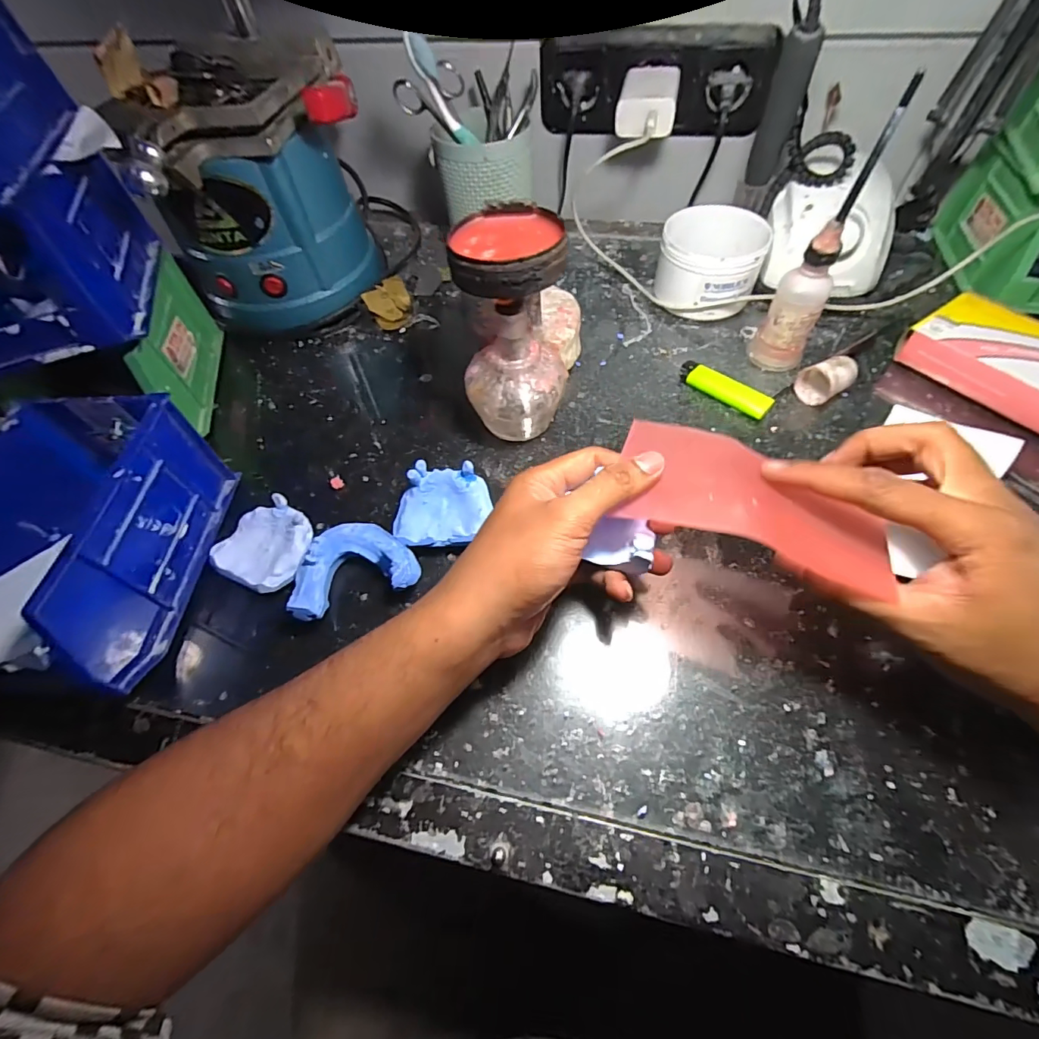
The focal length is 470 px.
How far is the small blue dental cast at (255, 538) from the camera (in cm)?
32.3
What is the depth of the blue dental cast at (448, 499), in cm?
32.9
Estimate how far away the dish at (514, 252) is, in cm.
29.1
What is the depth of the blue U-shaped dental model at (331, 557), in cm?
31.2
